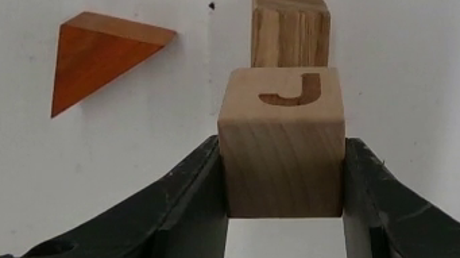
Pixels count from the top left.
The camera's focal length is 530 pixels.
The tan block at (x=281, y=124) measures 2.9 cm across.
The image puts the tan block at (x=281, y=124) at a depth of 12.2 cm.
